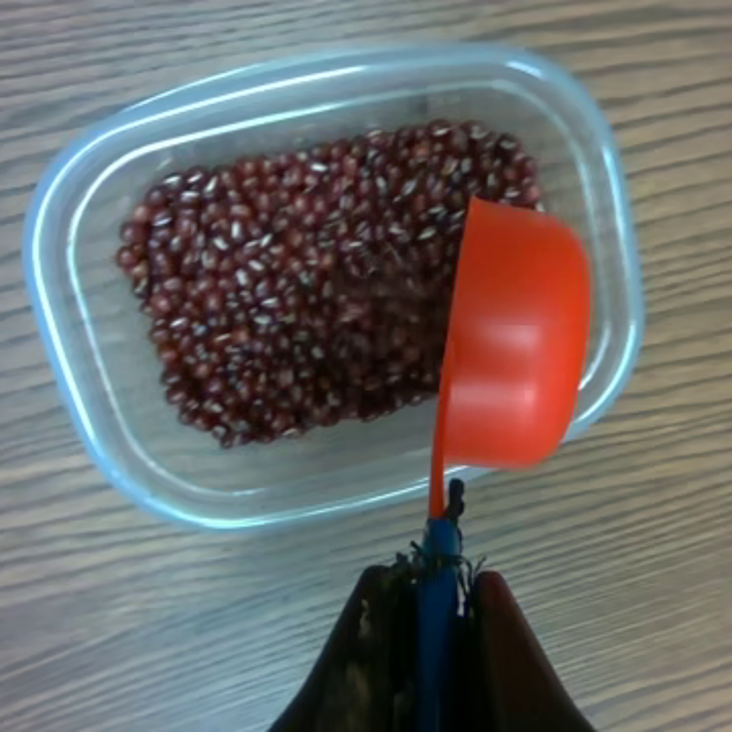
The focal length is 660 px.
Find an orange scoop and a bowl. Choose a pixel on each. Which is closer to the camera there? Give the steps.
Orange scoop: at (521, 303), depth ≈ 14.4 cm
Bowl: at (267, 108), depth ≈ 16.6 cm
Depths: 14.4 < 16.6
Closer: orange scoop
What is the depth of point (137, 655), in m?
0.254
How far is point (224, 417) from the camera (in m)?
0.214
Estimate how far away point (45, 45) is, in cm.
21.4
